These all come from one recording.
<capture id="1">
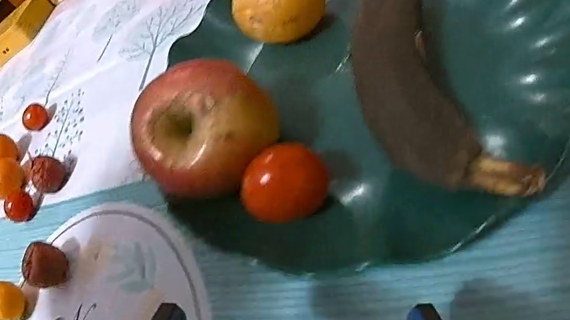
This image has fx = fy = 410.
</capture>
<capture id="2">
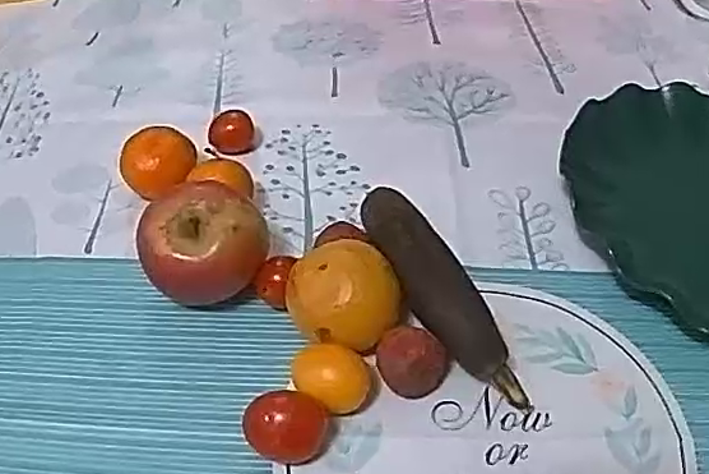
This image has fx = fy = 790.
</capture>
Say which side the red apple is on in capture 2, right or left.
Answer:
Left.
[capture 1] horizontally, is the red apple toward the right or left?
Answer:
Left.
